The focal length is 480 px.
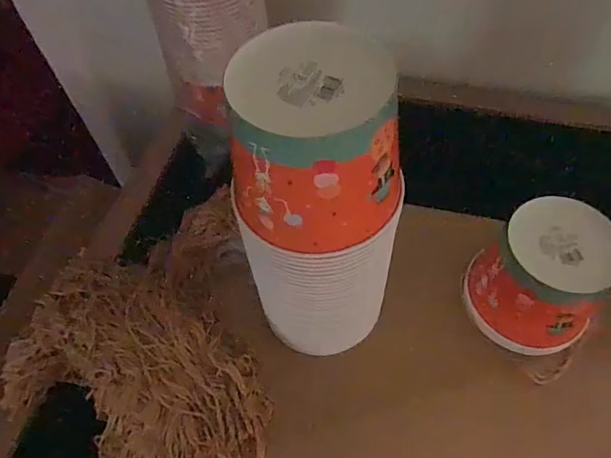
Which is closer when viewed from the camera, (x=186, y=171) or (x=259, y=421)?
(x=259, y=421)

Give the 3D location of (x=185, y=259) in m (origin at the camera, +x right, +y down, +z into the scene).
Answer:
(-0.166, 0.042, 0.672)

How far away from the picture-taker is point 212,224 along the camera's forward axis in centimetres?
69.1

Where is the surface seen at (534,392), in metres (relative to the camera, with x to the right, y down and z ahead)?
(0.291, 0.207, 0.611)

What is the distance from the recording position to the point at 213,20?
0.649 m

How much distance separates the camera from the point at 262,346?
2.133 ft

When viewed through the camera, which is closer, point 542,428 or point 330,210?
point 330,210

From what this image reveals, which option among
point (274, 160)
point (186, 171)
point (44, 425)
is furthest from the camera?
point (186, 171)

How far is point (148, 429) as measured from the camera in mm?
575

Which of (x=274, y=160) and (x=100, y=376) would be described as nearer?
(x=274, y=160)

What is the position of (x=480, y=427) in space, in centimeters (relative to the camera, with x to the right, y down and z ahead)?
(22.3, 25.2, 61.6)

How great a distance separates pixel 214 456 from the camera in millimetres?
575

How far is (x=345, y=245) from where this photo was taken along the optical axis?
16.67 inches

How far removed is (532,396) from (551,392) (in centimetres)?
2.3

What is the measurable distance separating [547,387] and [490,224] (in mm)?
219

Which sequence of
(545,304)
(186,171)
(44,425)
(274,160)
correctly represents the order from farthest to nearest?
(186,171) > (44,425) > (545,304) > (274,160)

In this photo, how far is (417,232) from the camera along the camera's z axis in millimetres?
688

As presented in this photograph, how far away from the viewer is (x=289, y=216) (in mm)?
391

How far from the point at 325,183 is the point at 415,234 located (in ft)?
1.196

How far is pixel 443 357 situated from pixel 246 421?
0.887ft

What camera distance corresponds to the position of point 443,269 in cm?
68.0

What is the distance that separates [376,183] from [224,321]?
0.352 metres

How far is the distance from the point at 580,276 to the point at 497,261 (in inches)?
3.57
